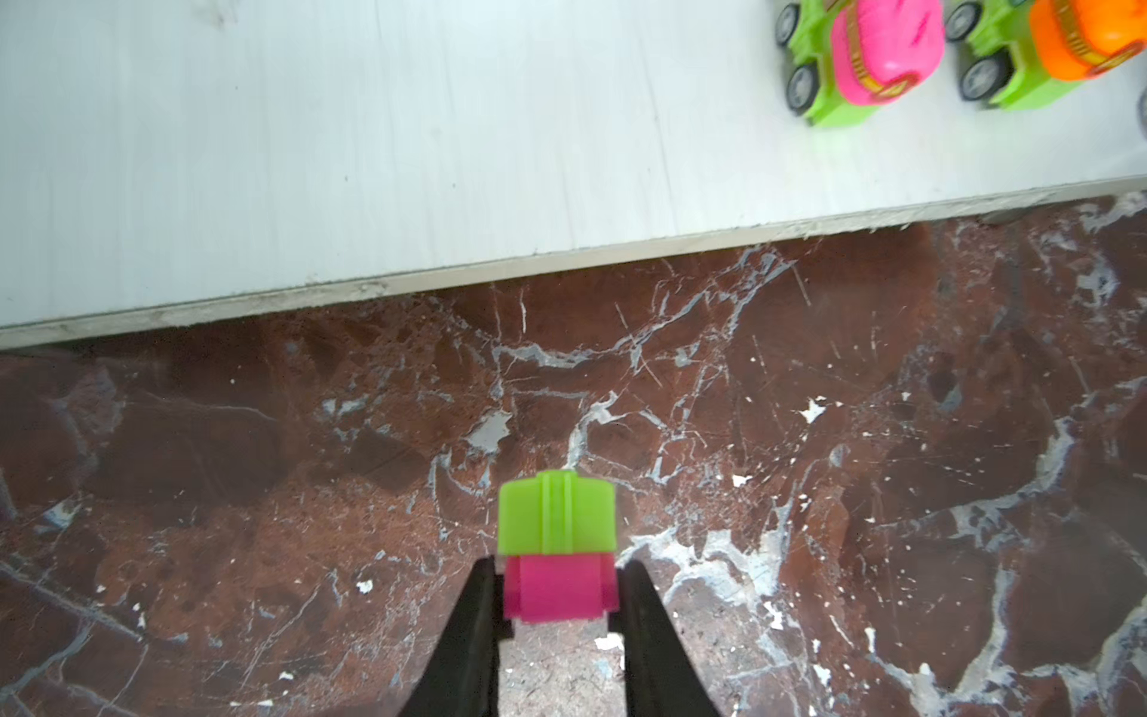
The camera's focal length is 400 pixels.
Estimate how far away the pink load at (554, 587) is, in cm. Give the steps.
Actual size ≈ 2.3 cm
Endpoints: (504, 589), (617, 586)
Apparent size = sqrt((617 - 504)^2 + (589 - 586)^2) = 113 px
Distance from the camera = focal length * actual size / apparent size = 400 * 2.3 / 113 = 8.1 cm
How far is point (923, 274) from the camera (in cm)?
21.6
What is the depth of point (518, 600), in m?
0.081
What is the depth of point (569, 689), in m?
0.172
